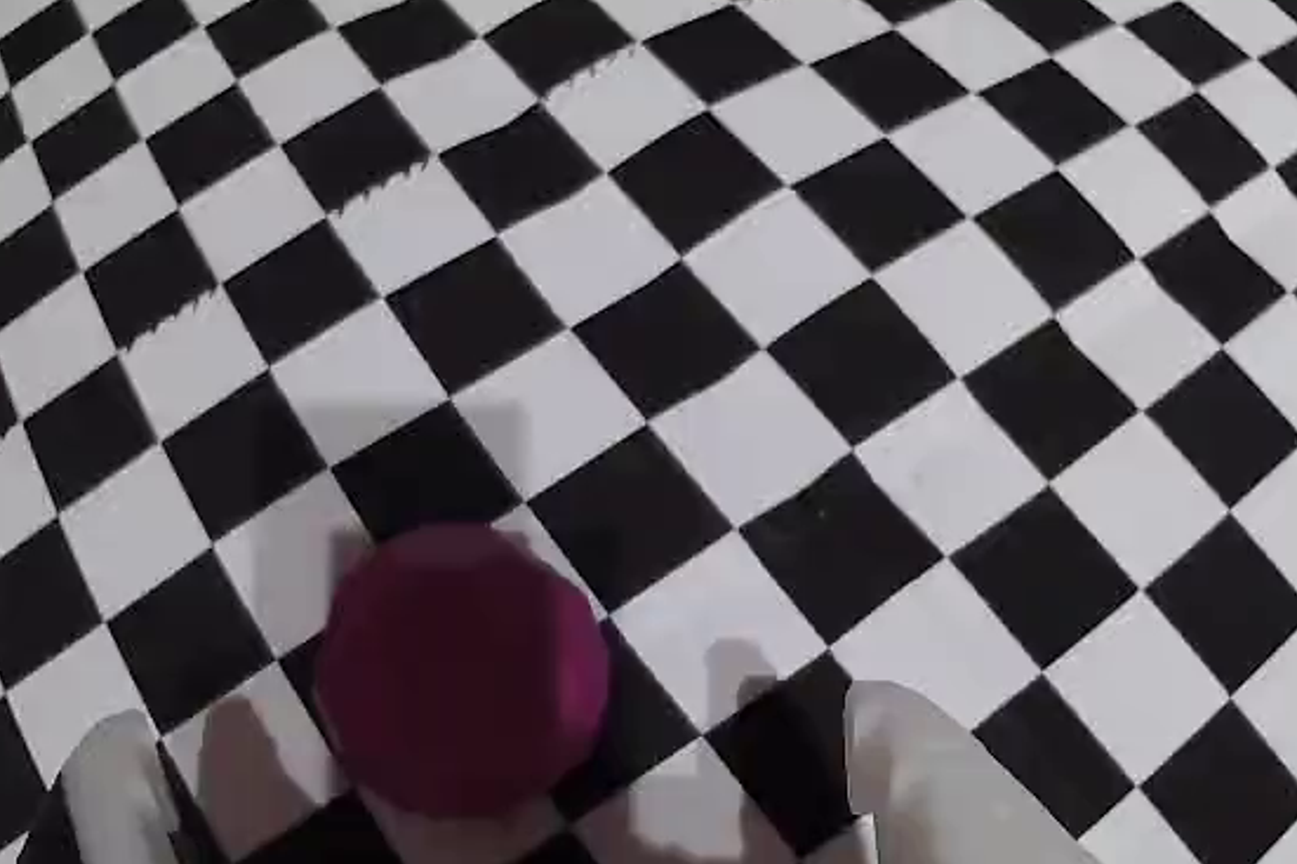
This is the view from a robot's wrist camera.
Does the pink ball fit in 14mm of space side to side? (yes/no)

no

Depth estimate for the pink ball, please. Answer in mm. A rough figure will do.

133

